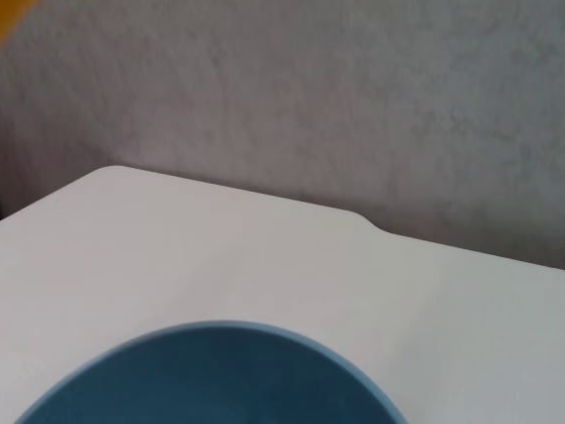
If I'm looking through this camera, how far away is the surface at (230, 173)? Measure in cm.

72.4 cm.

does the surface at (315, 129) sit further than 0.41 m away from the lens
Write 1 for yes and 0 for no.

1

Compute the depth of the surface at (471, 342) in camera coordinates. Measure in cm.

44.5 cm.

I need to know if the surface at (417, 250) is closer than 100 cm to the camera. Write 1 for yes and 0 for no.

1

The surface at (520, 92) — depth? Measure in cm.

48.3 cm.

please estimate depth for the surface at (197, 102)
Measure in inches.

27.2 in.

